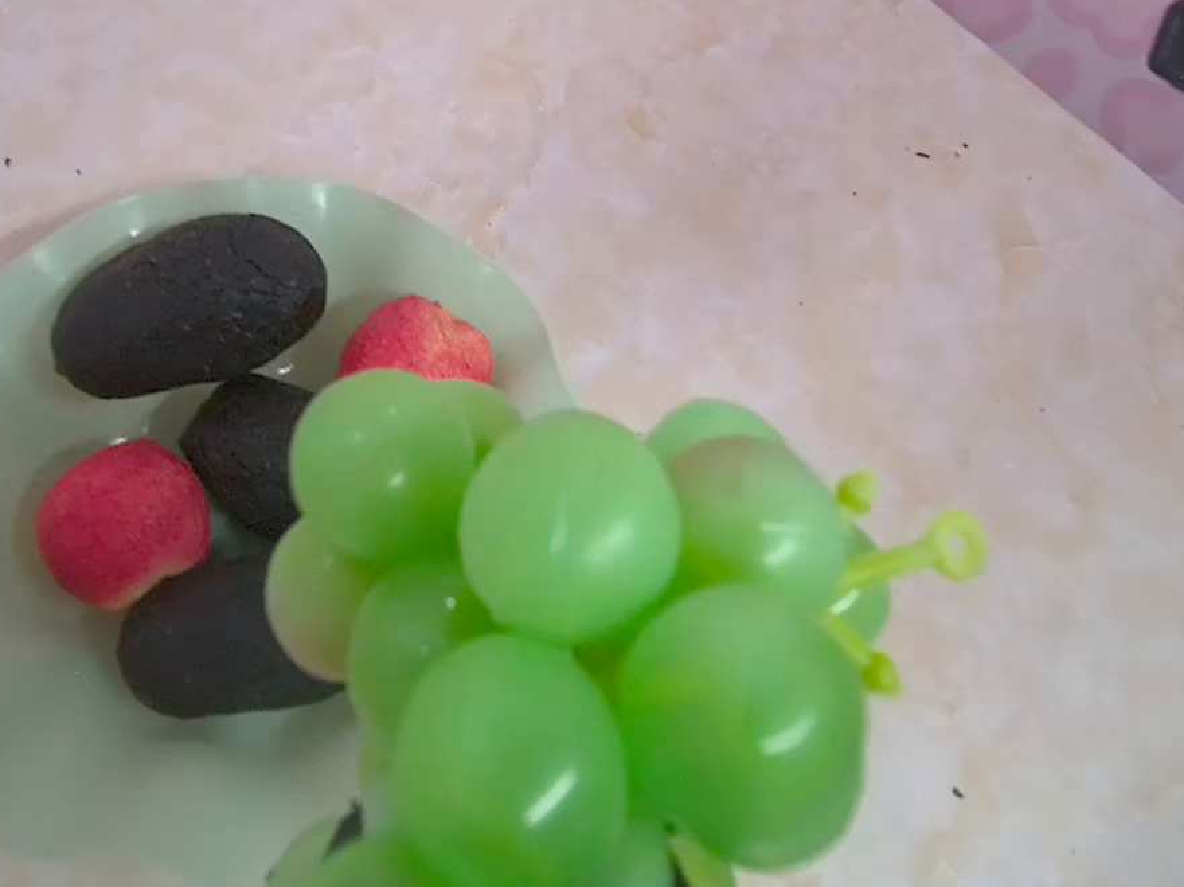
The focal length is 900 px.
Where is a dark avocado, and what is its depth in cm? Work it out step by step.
Position in the image: (191, 307)
Edges: (51, 335), (324, 273)
Size in pixels = sqrt((324 - 51)**2 + (335 - 273)**2) = 280 px
Actual size ~ 9.1 cm
Distance from the camera = focal length * actual size / size in pixels = 900 * 9.1 / 280 = 29.2 cm
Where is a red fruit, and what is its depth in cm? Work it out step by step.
Position in the image: (128, 514)
Edges: (85, 460), (158, 580)
Size in pixels = sqrt((158 - 85)**2 + (580 - 460)**2) = 140 px
Actual size ~ 4.4 cm
Distance from the camera = focal length * actual size / size in pixels = 900 * 4.4 / 140 = 28.3 cm
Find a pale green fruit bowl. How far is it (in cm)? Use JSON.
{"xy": [65, 766], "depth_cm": 25.7}
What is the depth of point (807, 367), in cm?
42.3
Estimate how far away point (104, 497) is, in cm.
29.0
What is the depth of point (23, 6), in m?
0.454
